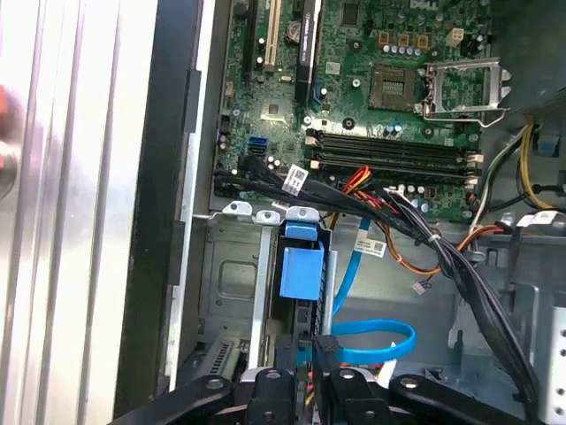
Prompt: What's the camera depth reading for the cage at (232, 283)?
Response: 33.7 centimeters

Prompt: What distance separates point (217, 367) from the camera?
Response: 26.6 centimeters

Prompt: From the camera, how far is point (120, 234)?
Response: 34.5 centimeters

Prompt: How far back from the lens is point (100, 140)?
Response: 34.7 centimeters

